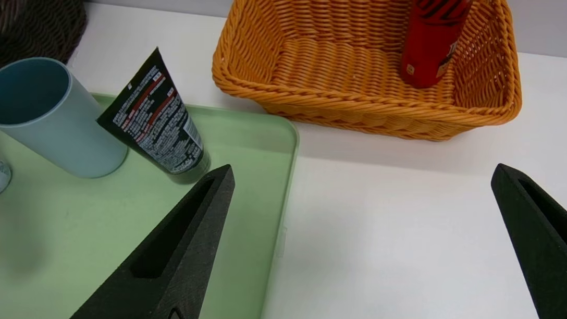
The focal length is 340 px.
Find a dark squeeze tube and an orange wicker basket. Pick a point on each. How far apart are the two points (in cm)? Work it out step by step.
Dark squeeze tube: at (157, 125), depth ≈ 28.6 cm
Orange wicker basket: at (372, 104), depth ≈ 30.7 cm
Offset in the image plane ≈ 18.6 cm
Depth offset = 30.7 − 28.6 = 2.1 cm
Distance = √(offset in the image plane² + depth offset²) = √(18.6² + 2.1²) = 18.7 cm
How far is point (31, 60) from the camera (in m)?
0.290
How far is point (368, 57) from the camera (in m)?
0.435
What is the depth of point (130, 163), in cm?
36.8
